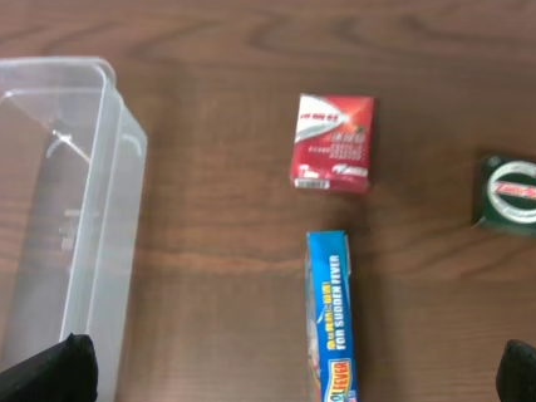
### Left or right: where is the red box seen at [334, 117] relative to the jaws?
right

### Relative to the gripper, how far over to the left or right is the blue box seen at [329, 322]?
About 0.020 m right, I think.

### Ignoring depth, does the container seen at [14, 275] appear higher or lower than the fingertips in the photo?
The container seen at [14, 275] is higher in the photo.

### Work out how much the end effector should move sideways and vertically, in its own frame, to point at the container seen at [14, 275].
The gripper should go 0.271 m left and 0.135 m down.

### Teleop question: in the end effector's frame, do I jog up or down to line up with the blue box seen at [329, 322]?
To aim directly at the blue box seen at [329, 322], the end effector must shift, in its own frame, down.

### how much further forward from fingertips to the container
Something like 0.255 m.

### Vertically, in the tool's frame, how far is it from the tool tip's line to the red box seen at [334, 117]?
Move 0.003 m up.

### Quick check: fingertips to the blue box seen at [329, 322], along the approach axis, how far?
Around 0.133 m forward.

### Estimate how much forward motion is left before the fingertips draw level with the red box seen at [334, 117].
Around 0.308 m to go.

